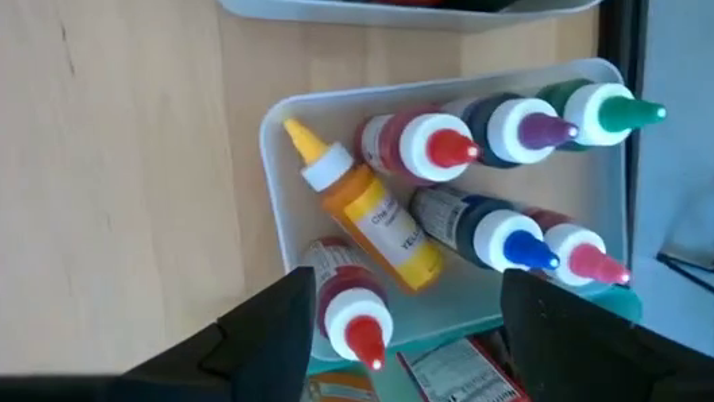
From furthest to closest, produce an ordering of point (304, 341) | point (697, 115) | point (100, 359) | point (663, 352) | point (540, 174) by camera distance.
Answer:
point (697, 115) → point (540, 174) → point (100, 359) → point (304, 341) → point (663, 352)

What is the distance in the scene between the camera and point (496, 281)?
0.256 meters

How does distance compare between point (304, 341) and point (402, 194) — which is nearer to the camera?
point (304, 341)

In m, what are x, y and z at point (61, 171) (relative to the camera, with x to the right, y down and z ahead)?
(-0.157, -0.015, 0.237)

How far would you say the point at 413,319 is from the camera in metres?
0.251

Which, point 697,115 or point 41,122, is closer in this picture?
point 41,122

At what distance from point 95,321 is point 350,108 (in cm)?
19.1

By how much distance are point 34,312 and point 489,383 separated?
0.245 metres

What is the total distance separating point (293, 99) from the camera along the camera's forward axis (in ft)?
0.764

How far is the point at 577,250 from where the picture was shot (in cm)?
19.7

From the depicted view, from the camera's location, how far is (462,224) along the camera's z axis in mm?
208

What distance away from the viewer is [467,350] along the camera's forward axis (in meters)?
0.217

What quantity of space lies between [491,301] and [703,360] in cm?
18.8

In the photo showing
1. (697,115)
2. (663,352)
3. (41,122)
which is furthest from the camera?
(697,115)

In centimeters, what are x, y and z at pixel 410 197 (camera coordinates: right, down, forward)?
(3.4, -0.2, 27.6)

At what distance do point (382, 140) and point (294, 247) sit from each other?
0.097 metres

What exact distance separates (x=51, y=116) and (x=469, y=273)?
247 millimetres

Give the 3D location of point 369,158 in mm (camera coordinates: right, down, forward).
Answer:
(7, -23, 239)

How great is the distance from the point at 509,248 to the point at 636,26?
0.188m

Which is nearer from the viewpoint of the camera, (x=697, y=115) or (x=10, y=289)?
(x=10, y=289)

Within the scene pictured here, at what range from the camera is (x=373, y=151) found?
0.224 m

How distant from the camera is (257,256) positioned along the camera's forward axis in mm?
264

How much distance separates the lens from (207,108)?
9.69 inches
